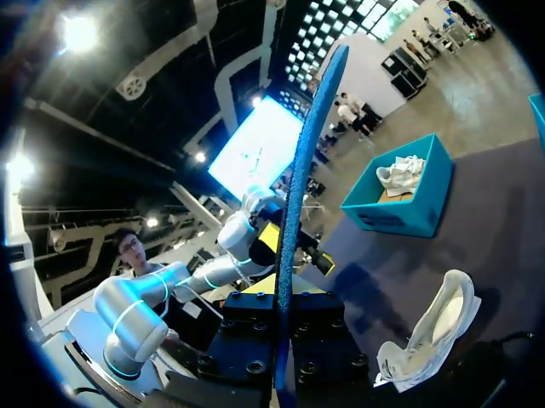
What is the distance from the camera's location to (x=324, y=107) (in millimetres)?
66

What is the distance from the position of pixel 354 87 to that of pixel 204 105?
4.713m

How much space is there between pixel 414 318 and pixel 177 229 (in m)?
7.370

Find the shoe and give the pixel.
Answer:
(429,336)

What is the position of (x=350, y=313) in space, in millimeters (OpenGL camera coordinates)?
(190, -301, -430)

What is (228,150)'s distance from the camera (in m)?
1.711

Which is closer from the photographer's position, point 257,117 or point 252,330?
point 252,330

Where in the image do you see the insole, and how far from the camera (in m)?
[302, 170], 0.074 m

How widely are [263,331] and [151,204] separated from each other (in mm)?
6786

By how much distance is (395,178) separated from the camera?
555 millimetres

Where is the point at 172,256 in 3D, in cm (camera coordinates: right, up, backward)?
(-350.9, -148.3, -469.8)

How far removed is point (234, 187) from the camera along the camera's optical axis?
1.820 meters

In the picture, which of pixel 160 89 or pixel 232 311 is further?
pixel 160 89

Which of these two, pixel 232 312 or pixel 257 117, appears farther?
pixel 257 117

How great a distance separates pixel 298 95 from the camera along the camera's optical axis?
5.798 m

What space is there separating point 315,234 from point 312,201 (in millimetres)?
1427

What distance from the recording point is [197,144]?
5255 mm

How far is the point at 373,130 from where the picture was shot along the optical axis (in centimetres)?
467.3

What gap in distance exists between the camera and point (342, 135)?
5.951m
